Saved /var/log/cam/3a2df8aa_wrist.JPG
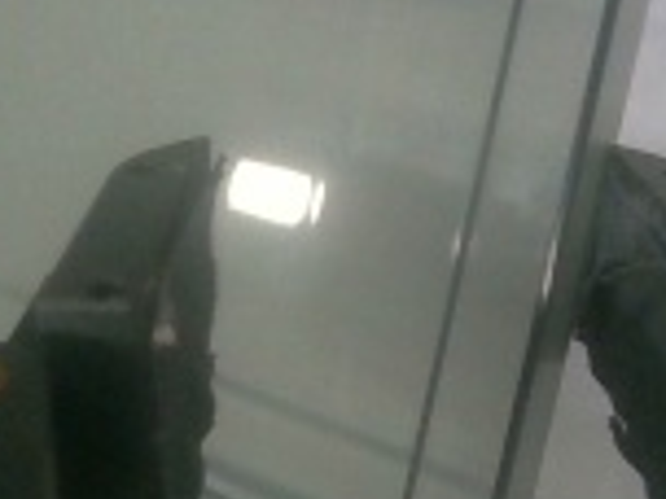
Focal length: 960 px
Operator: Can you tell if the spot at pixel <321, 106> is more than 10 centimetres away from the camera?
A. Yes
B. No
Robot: A
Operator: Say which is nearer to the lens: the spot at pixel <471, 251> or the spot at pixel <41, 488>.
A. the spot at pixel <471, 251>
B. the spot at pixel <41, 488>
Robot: B
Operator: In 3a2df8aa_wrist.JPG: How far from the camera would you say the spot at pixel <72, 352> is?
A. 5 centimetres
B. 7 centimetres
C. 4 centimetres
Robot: B
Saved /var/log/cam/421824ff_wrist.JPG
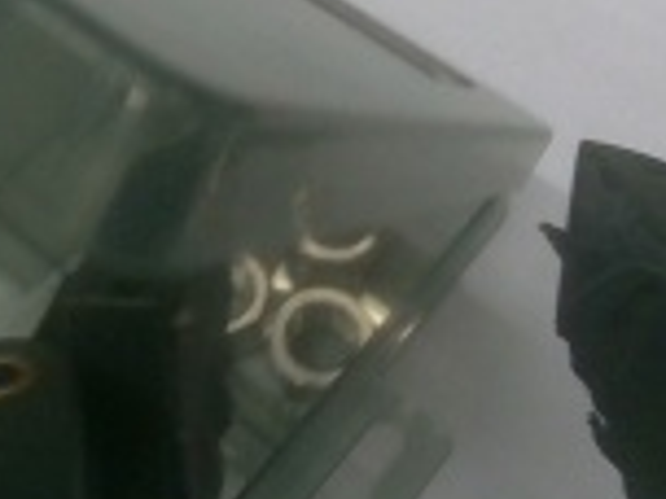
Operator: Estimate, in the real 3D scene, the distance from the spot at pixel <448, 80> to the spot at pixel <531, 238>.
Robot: 4 centimetres
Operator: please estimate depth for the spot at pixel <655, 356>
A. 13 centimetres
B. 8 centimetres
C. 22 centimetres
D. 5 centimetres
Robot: B
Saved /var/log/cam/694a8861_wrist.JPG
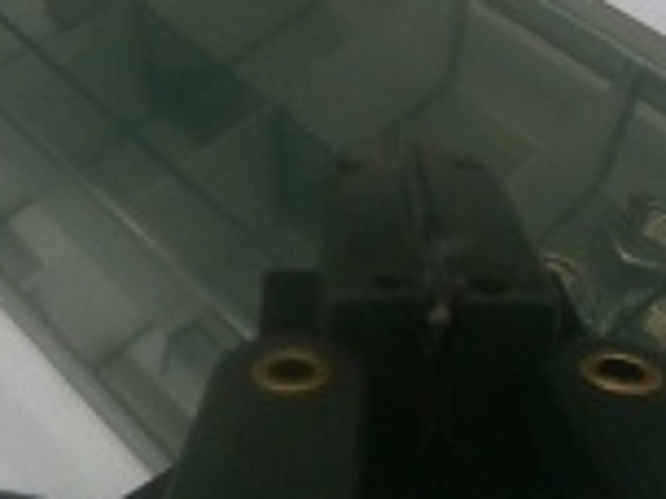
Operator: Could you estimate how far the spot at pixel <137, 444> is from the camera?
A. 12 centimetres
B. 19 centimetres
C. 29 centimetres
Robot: B
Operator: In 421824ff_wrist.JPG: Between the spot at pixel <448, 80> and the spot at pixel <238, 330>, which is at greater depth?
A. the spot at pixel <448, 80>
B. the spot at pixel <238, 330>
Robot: A
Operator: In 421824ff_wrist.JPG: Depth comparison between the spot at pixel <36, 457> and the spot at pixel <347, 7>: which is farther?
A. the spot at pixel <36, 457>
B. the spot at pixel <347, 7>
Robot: B
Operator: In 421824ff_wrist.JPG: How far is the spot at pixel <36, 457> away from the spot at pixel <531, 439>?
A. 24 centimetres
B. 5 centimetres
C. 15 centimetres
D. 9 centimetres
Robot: C
